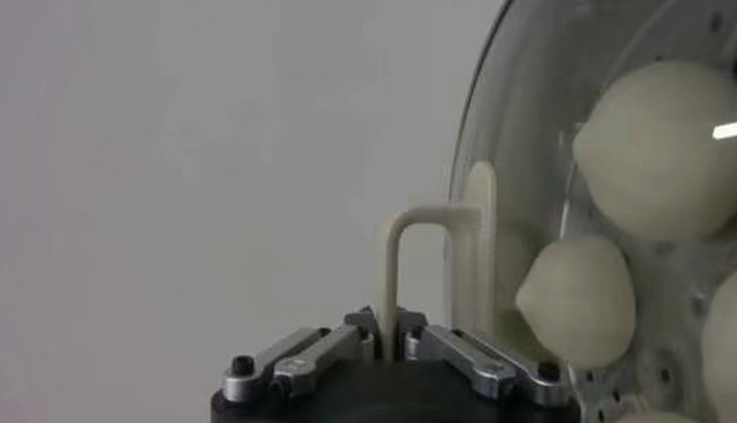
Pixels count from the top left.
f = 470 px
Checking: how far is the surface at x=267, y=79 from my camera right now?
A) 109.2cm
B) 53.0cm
B
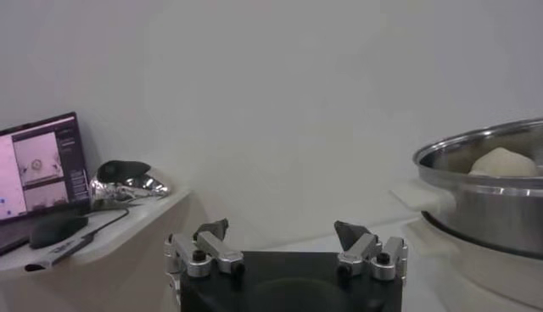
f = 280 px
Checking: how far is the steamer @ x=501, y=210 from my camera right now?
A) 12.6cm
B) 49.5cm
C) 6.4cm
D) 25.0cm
D
